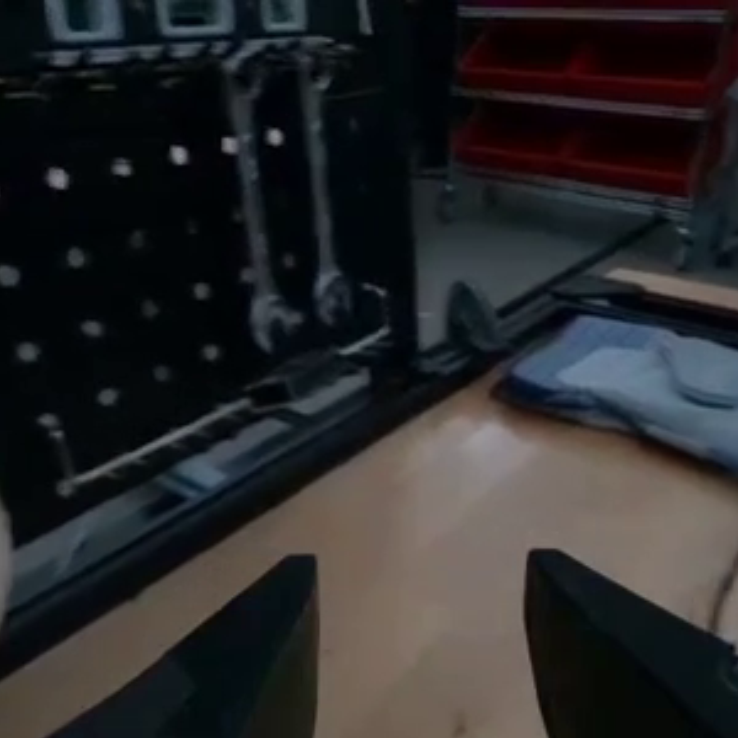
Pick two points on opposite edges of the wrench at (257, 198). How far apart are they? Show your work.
Real span ≈ 13.4 cm
Edges: (234, 54), (279, 335)
Apparent span = √((279 - 234)² + (335 - 54)²) = 285 px
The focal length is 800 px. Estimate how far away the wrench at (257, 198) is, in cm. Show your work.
Depth = focal length × real span / apparent span = 800 × 13.4 / 285 = 37.6 cm
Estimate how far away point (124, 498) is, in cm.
37.8
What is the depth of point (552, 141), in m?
3.430
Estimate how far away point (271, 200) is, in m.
0.412
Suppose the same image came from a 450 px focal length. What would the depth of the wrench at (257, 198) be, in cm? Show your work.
Depth = focal length × real span / apparent span = 450 × 13.4 / 285 = 21.2 cm
